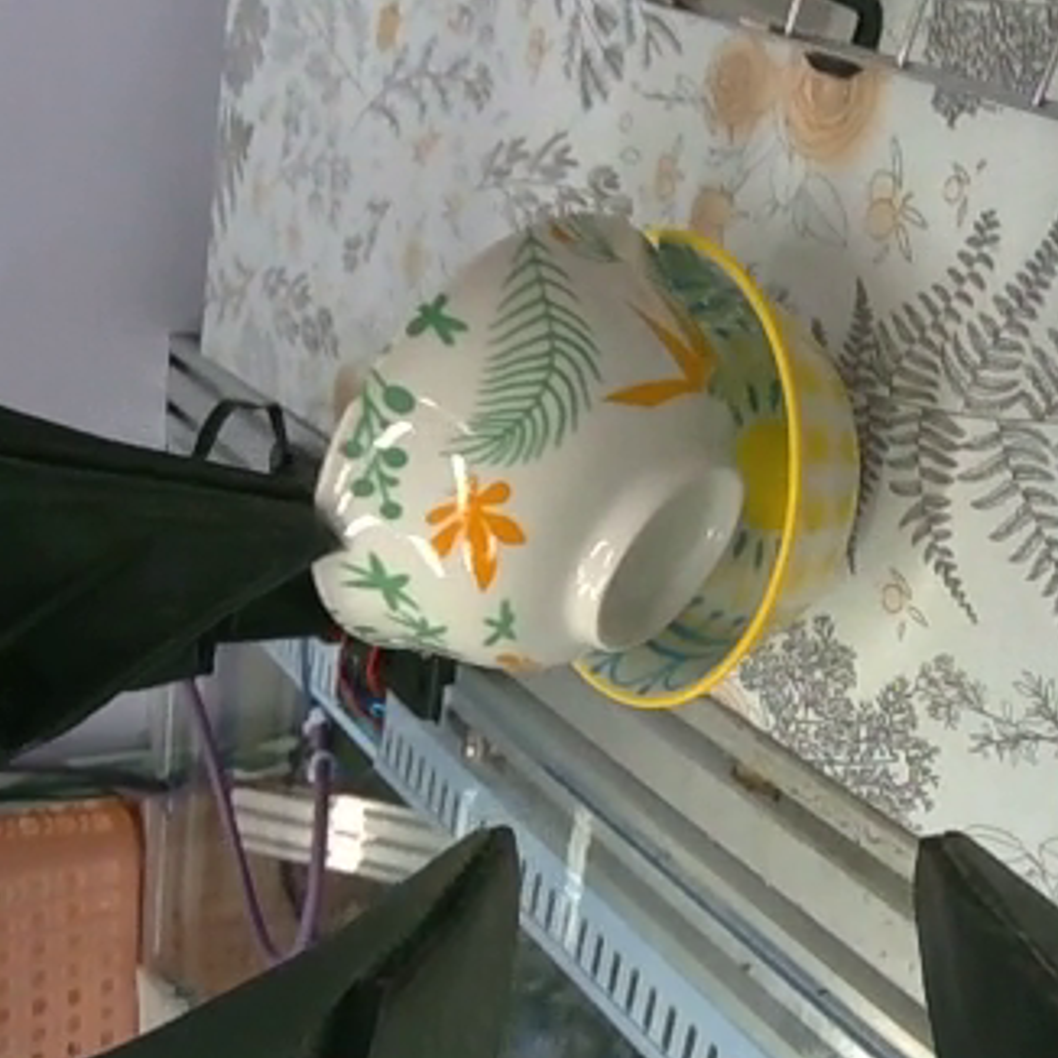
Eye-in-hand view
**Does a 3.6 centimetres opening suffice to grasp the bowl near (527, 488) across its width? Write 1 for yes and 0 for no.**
0

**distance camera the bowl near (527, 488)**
Close to 10.4 inches.

